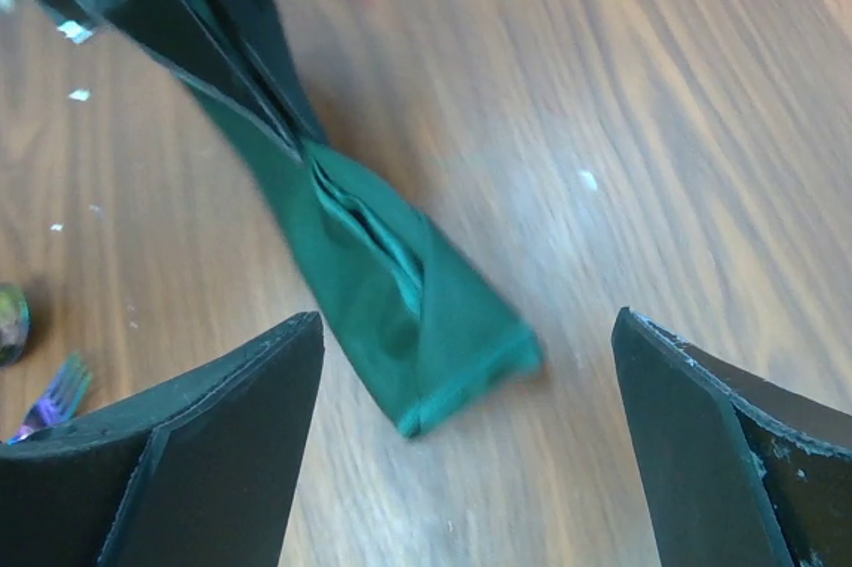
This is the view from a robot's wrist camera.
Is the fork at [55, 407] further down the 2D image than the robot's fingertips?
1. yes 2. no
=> 1
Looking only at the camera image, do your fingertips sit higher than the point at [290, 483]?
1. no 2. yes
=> 2
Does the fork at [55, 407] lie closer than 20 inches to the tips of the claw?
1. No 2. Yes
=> 2
